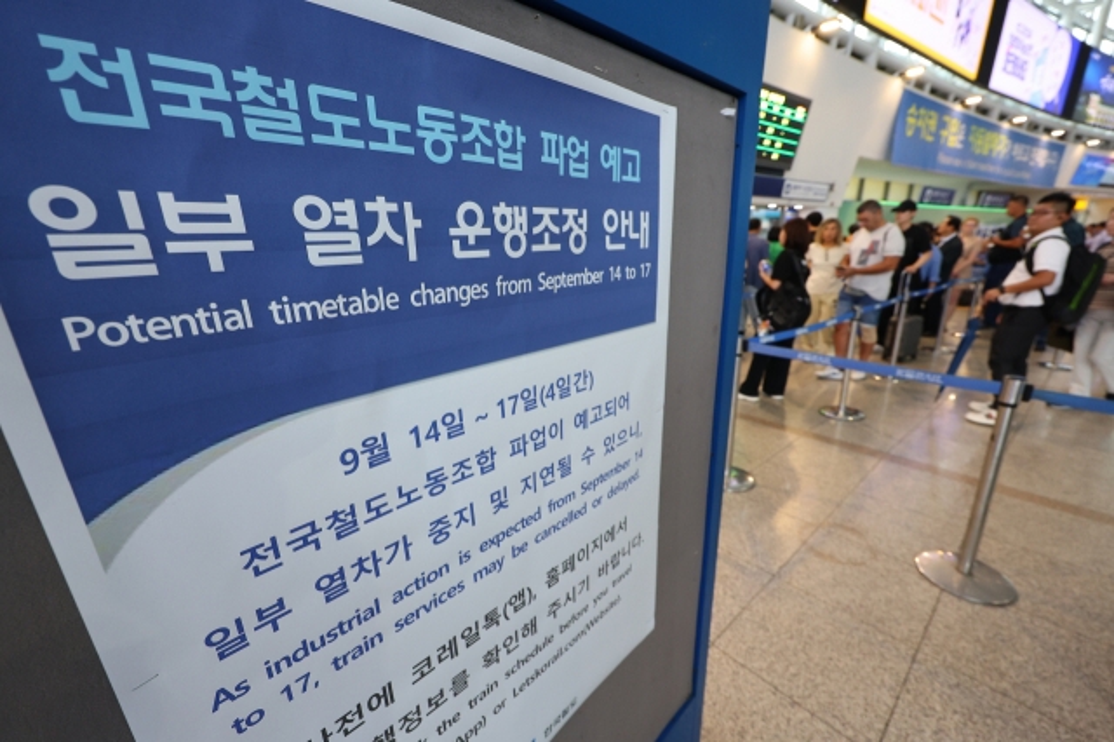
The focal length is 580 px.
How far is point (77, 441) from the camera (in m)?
1.002
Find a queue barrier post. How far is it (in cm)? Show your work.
Pixel: (965, 561)
Edge pixels: (963, 598), (1012, 377)
Apparent span = sqrt((1012 - 963)^2 + (598 - 377)^2) = 226 px
Actual span: about 107.0 cm
Distance from the camera = focal length * actual span / apparent span = 580 * 107.0 / 226 = 274.6 cm
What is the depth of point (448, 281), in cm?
118.9
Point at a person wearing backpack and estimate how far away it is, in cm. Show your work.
Pixel: (1027, 296)
Edge pixels: (982, 424), (1062, 194)
Apparent span = sqrt((1062 - 982)^2 + (424 - 194)^2) = 244 px
Actual span: about 163.3 cm
Distance from the camera = focal length * actual span / apparent span = 580 * 163.3 / 244 = 388.2 cm
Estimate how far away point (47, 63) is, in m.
0.949
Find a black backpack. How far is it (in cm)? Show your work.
Pixel: (1071, 286)
Edge pixels: (1060, 326), (1083, 246)
Apparent span = sqrt((1083 - 1060)^2 + (326 - 246)^2) = 83 px
Actual span: about 53.1 cm
Distance from the camera = focal length * actual span / apparent span = 580 * 53.1 / 83 = 371.1 cm
